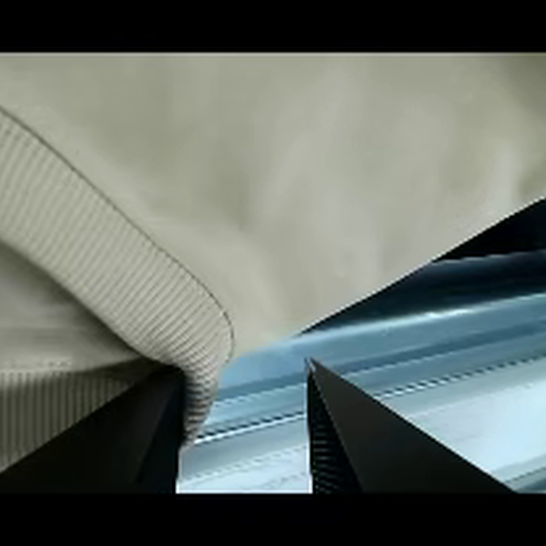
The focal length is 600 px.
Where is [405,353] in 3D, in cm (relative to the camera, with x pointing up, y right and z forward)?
(-3.1, 5.1, 23.2)

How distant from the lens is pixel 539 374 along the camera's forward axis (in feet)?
0.948

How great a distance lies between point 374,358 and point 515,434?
0.427 ft

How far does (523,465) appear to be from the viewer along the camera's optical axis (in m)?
0.331

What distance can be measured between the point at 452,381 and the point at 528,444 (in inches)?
3.85

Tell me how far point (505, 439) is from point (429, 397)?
0.260 feet

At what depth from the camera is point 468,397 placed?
269mm

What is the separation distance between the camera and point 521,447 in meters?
0.318

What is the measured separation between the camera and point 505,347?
0.264 m

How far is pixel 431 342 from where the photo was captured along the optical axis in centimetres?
23.7

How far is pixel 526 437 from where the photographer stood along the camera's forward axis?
0.315m

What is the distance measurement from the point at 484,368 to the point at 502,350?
1.1 centimetres

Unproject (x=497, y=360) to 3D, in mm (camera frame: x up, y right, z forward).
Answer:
(-38, 97, 266)

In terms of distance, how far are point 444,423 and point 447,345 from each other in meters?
0.048

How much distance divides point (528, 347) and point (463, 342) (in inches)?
1.77

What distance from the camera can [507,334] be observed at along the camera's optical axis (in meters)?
0.260

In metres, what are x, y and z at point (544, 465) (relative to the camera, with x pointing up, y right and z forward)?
(-0.109, 0.153, 0.344)

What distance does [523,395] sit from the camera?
0.292 metres
